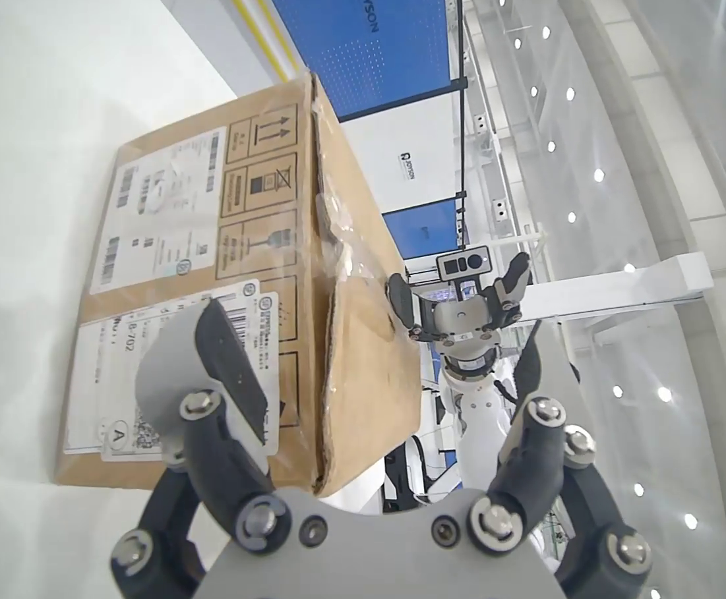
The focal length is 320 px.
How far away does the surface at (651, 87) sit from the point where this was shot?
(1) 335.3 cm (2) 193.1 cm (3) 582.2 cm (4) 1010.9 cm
3
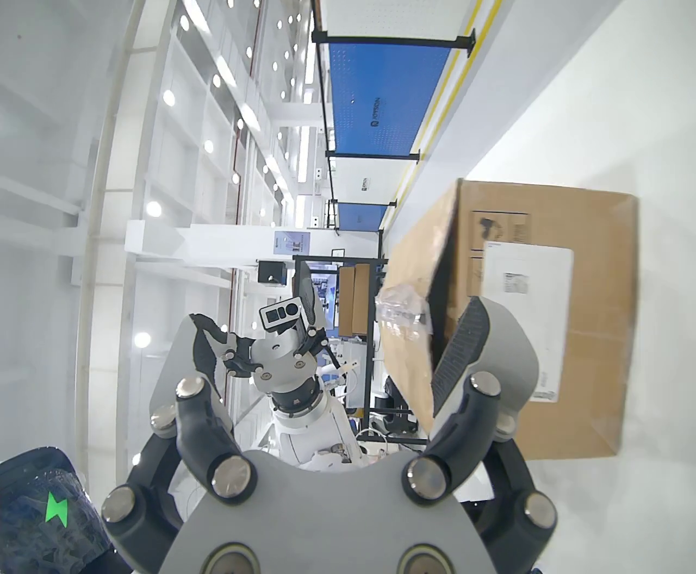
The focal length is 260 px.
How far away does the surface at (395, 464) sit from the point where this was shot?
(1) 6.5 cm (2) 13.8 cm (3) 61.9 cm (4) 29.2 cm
1
